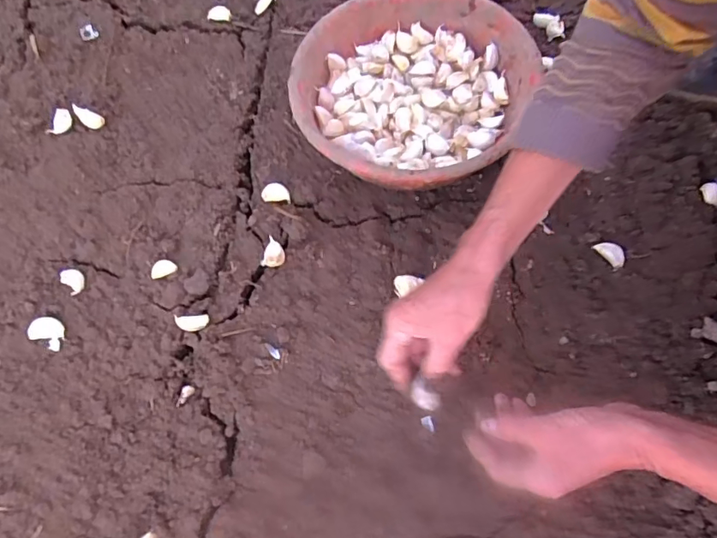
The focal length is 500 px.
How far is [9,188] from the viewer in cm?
62.4

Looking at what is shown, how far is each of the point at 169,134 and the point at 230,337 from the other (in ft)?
1.00

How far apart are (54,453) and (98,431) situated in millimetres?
42

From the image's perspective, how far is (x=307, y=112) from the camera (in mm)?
575

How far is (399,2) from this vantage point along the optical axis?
0.65 metres

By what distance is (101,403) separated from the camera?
51.3cm

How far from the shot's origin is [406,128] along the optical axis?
63.4cm

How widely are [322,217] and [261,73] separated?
0.25 metres

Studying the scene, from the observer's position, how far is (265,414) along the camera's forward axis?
0.52 meters

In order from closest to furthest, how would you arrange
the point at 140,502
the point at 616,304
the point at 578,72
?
the point at 578,72 → the point at 140,502 → the point at 616,304

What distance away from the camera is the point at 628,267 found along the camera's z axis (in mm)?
580

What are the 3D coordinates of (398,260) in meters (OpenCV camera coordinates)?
(0.048, -0.010, 0.600)

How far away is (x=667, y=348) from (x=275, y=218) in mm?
456

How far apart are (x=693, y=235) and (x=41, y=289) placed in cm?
73.4

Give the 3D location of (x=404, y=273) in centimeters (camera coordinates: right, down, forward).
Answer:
(5.4, 0.6, 59.7)

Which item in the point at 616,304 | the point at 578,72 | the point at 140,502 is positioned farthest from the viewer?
the point at 616,304

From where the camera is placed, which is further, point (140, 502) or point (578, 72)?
point (140, 502)

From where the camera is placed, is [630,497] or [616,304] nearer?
[630,497]

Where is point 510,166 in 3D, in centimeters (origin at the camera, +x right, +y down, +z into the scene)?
(12.2, -8.3, 40.8)

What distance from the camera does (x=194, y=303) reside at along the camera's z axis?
56.0cm

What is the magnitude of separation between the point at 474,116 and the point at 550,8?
0.919 ft

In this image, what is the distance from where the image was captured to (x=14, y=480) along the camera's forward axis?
0.48 metres

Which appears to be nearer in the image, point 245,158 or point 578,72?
point 578,72
